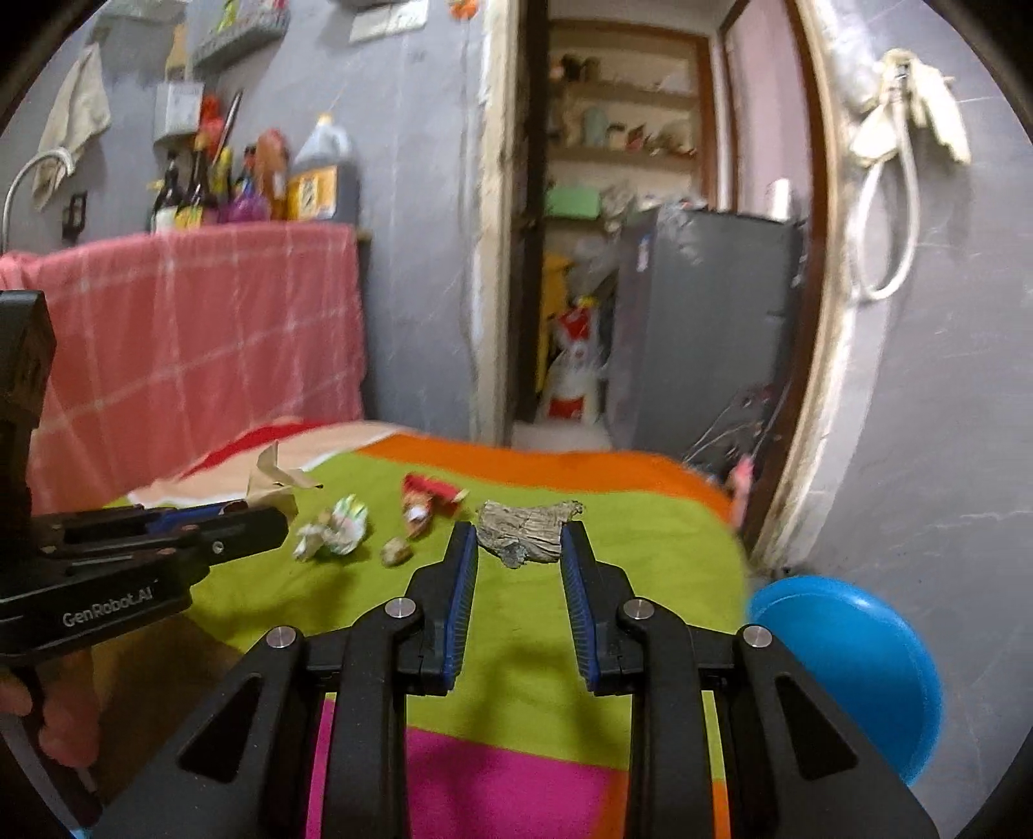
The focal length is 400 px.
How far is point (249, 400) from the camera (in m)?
0.411
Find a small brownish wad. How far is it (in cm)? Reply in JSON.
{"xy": [396, 552], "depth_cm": 23.7}
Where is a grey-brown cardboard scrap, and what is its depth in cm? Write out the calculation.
Position in the image: (527, 526)
Edge pixels: (529, 507), (529, 563)
Size in the image = 563 - 507 = 56 px
Real size: about 1.8 cm
Depth = focal length * real size / size in the image = 400 * 1.8 / 56 = 12.9 cm
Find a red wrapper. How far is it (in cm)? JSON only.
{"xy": [430, 494], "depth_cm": 27.0}
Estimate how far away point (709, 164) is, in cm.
137.9
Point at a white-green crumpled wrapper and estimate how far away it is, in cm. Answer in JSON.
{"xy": [336, 526], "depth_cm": 23.5}
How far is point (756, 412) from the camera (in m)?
0.966
